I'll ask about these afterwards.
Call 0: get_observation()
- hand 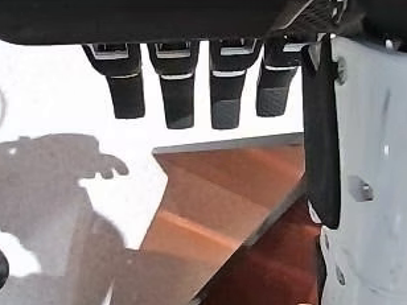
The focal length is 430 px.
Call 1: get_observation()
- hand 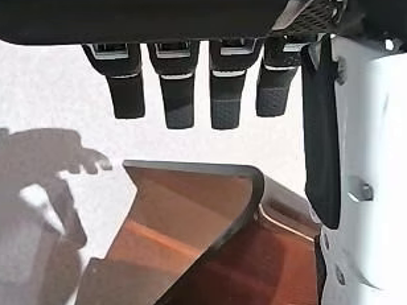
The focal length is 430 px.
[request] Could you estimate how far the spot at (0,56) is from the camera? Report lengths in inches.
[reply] Around 21.5 inches.
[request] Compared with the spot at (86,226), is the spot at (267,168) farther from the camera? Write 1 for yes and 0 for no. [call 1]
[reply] 1
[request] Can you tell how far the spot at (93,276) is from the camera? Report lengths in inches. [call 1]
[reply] Around 22.4 inches.
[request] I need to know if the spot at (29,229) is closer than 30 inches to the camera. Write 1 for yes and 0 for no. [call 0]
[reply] 1
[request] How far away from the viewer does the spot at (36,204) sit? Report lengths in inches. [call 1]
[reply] Around 21.5 inches.
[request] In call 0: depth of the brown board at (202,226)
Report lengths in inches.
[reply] Around 24.0 inches.
